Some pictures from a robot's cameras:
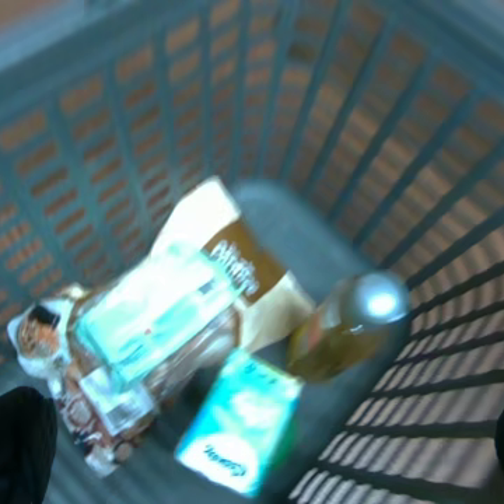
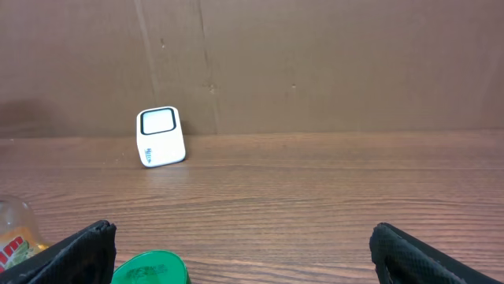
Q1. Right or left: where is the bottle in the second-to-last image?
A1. Right

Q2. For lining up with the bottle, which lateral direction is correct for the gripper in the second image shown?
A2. Left

